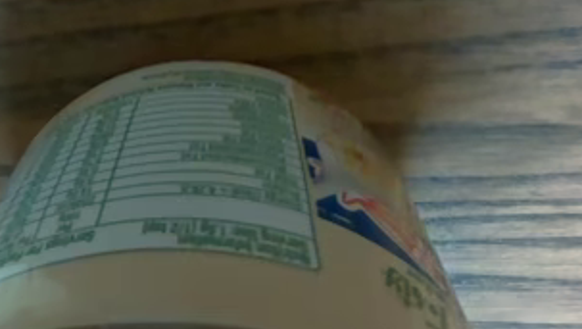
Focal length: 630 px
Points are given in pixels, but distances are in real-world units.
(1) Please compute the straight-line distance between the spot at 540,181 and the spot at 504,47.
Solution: about 2.6 cm
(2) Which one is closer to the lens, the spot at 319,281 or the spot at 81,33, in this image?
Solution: the spot at 319,281
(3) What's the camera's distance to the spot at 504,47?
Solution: about 9.9 cm
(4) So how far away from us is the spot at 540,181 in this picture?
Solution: about 11.2 cm
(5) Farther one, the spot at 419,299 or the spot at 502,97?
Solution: the spot at 502,97
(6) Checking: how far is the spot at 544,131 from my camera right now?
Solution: about 10.7 cm
